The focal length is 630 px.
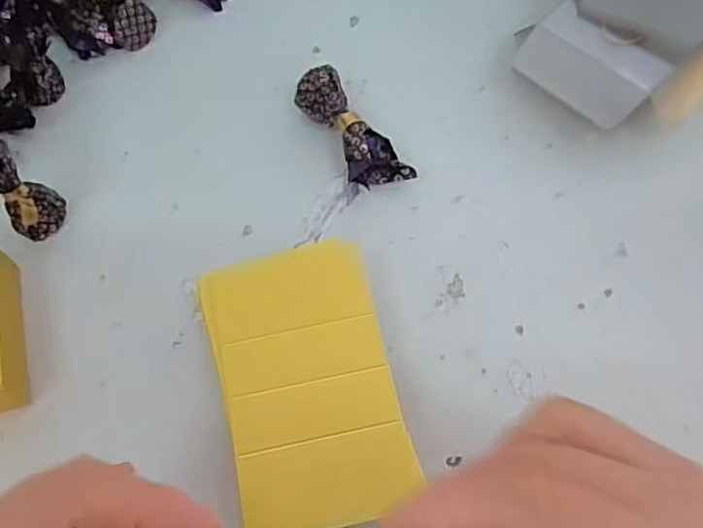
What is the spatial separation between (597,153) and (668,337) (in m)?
0.119

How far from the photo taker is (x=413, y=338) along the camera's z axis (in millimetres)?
343

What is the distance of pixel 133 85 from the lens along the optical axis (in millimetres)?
430

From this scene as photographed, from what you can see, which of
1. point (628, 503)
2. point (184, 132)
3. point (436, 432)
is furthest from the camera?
point (184, 132)

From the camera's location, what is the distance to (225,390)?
12.19 inches

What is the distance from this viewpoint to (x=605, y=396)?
327 millimetres

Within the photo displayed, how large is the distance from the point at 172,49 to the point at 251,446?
0.961ft

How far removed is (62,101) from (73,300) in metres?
0.152

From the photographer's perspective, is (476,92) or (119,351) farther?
(476,92)

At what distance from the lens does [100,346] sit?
0.347 meters

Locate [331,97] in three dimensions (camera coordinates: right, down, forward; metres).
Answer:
(-0.012, -0.102, 0.384)

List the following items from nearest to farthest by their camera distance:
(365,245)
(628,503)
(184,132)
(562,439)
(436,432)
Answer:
(628,503) < (562,439) < (436,432) < (365,245) < (184,132)

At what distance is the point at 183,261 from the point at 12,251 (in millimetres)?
101

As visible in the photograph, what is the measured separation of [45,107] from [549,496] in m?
0.404

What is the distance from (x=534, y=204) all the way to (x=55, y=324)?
0.940 feet

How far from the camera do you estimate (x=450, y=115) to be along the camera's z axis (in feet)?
1.357

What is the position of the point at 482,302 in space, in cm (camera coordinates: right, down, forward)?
(7.3, 2.2, 35.2)

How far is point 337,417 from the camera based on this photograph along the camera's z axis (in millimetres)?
300

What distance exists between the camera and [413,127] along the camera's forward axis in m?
0.410

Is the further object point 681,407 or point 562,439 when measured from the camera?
point 681,407

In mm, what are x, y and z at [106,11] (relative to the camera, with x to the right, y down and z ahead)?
(-172, -177, 439)

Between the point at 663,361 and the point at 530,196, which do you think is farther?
the point at 530,196

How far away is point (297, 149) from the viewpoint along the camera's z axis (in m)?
0.402
